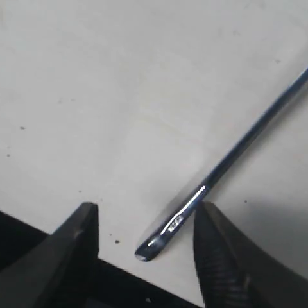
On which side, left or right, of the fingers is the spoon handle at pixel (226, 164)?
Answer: Right, I think.
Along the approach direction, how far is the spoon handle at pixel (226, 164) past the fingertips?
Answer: It's 1.9 centimetres.
